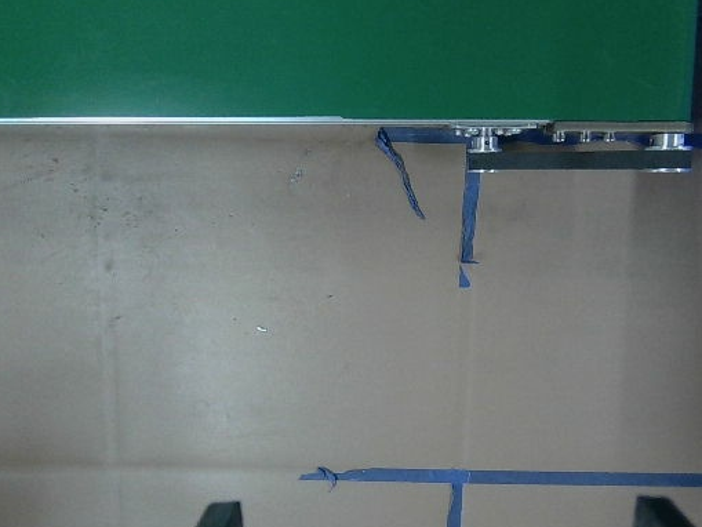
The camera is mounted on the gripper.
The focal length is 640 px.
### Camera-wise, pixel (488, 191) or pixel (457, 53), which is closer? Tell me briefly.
Depth-wise, of pixel (488, 191) and pixel (457, 53), the nearer is pixel (457, 53).

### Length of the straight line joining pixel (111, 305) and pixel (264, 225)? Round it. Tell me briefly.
Pixel (111, 305) and pixel (264, 225) sit about 0.12 m from each other.

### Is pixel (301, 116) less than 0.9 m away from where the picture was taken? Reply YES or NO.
YES

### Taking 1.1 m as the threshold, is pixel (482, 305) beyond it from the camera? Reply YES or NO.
NO

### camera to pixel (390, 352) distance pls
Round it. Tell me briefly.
The camera's distance to pixel (390, 352) comes out to 0.45 m.

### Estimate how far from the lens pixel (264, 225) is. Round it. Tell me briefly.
Pixel (264, 225) sits 0.44 m from the camera.

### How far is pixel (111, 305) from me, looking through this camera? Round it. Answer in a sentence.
Seen from the camera, pixel (111, 305) lies at a depth of 0.45 m.

